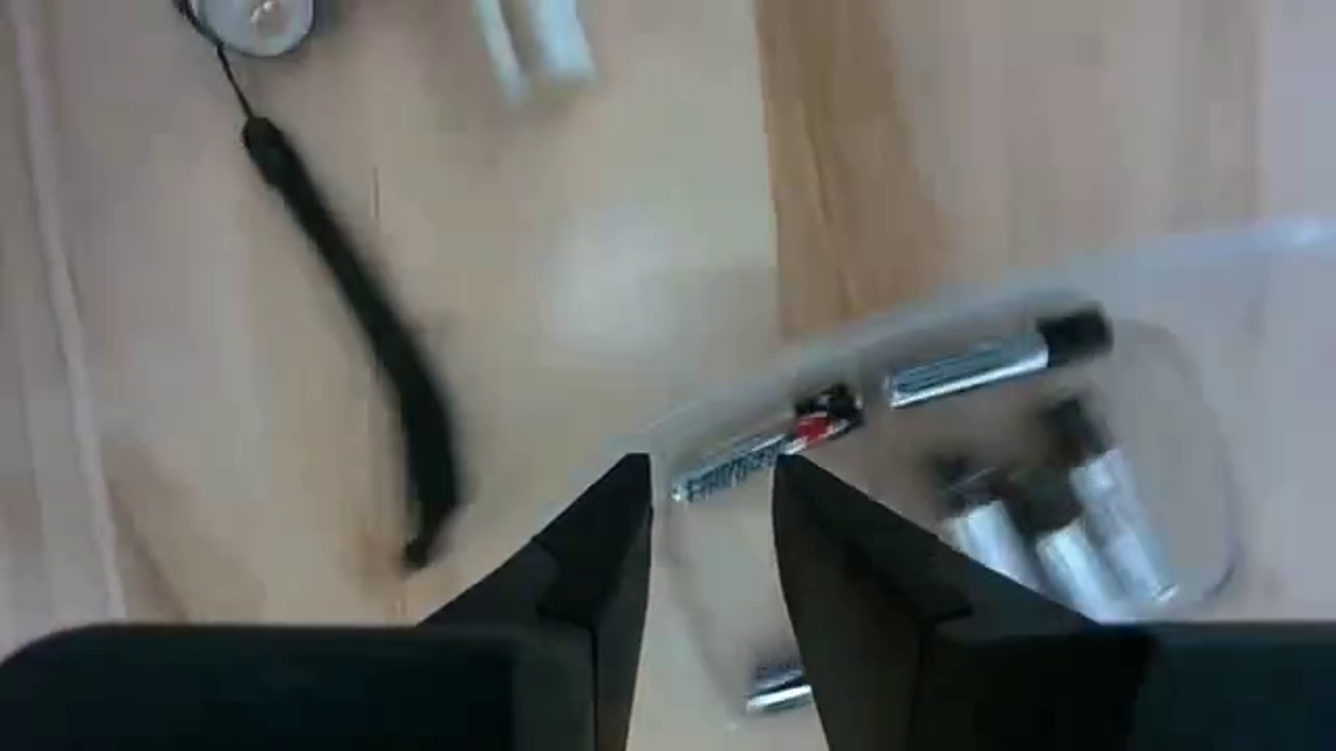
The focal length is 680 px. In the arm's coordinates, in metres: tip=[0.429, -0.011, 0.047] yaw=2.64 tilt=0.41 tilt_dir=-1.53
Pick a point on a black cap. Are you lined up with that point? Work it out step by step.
Black cap: at (1078, 334)
Where the gripper would land: (757, 459)
Error right in the picture ~ 0.064 m
Error up in the picture ~ 0.027 m
Picture right, in the arm's axes = (cos(yaw), sin(yaw)) = (cos(2.64), sin(2.64)) = (-0.877, 0.481)
Picture up, in the arm's axes = (-sin(yaw), cos(yaw)) = (-0.481, -0.877)
Move = error right * picture right + error up * picture up = 0.064 * (-0.877, 0.481) + 0.027 * (-0.481, -0.877) = (-0.069, 0.007) m
Target = tip + move = (0.429, -0.011) + (-0.069, 0.007) = (0.360, -0.004) m
Distance to move = sqrt((-0.069)**2 + 0.007**2) = 0.069 m
Lined up (within 0.02 m)? 0.069 >= 0.02, so no
